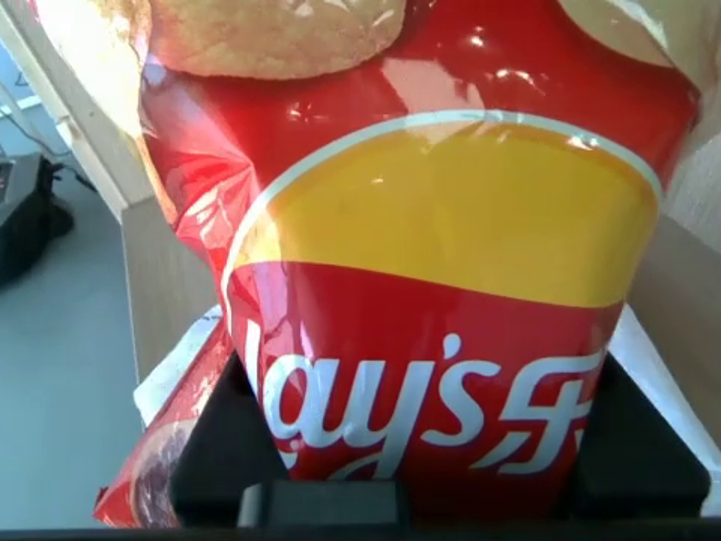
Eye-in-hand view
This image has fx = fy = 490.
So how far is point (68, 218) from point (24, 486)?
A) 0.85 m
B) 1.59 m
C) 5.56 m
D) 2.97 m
A
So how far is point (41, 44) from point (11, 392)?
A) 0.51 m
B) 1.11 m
B
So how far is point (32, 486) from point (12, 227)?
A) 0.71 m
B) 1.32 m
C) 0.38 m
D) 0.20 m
A
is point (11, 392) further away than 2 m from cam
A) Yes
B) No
B
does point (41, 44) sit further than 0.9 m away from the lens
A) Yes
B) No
B
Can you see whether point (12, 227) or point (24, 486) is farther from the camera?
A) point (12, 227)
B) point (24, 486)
A
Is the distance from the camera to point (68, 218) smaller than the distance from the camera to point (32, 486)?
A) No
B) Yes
A
